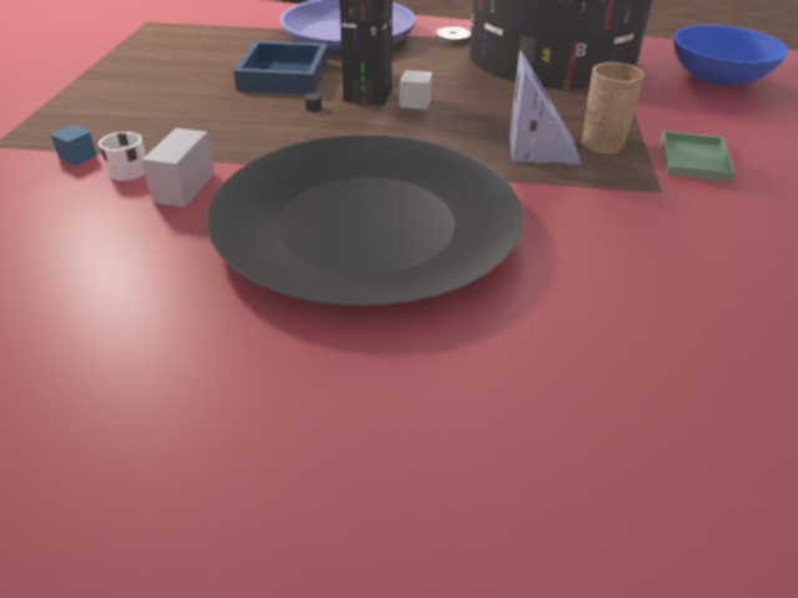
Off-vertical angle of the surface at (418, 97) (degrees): 0
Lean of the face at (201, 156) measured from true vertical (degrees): 0
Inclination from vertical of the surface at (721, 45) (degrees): 36
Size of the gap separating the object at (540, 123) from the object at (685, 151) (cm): 8.0
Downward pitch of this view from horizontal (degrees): 39
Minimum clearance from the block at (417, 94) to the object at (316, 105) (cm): 8.6
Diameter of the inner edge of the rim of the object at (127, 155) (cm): 3.4
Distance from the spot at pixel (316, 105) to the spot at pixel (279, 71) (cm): 7.0
